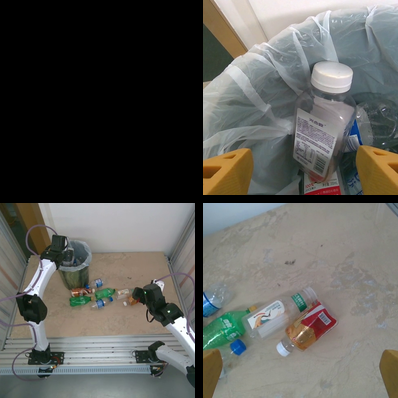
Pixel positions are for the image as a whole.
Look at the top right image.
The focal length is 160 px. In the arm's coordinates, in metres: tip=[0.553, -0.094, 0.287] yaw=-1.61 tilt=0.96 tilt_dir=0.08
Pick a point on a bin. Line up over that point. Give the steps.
Bin: pixel (254, 92)
Going straight down, the gripper lands at: (318, 168)
Error right in the image ≈ -0.044 m
Error up in the image ≈ 0.052 m
Image right, in the arm's axes = (cos(yaw), sin(yaw)) = (cos(-1.61), sin(-1.61)) = (-0.039, -0.999)
Image up, in the arm's axes = (-sin(yaw), cos(yaw)) = (0.999, -0.039)
Move = error right * image right + error up * image up = -0.044 * (-0.039, -0.999) + 0.052 * (0.999, -0.039) = (0.054, 0.042) m
New position = tip + move = (0.553, -0.094) + (0.054, 0.042) = (0.607, -0.052) m
Distance to move = sqrt(0.054^2 + 0.042^2) = 0.068 m
Lined up already (within 0.02 m)? 0.068 >= 0.02, so no
